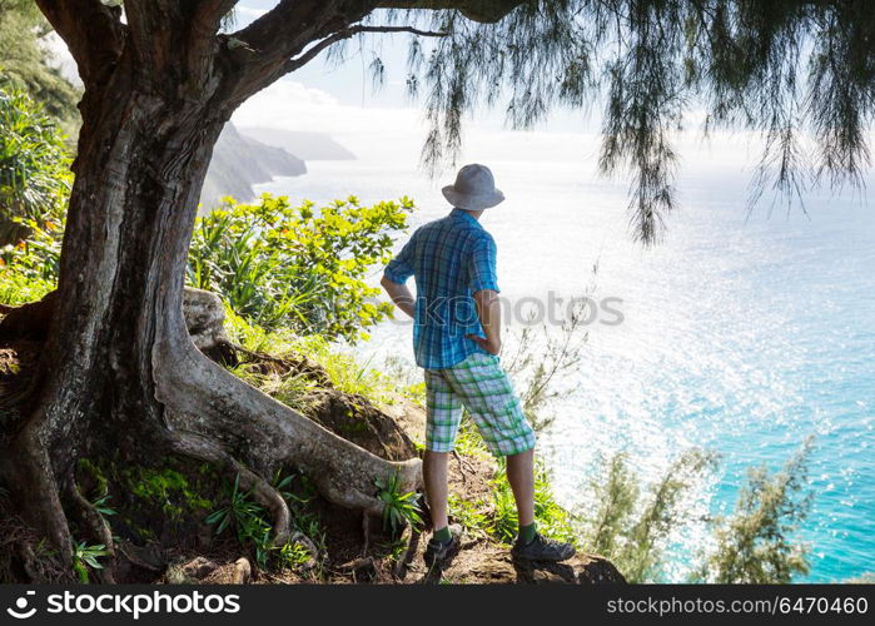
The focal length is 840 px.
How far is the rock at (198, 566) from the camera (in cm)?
322.9
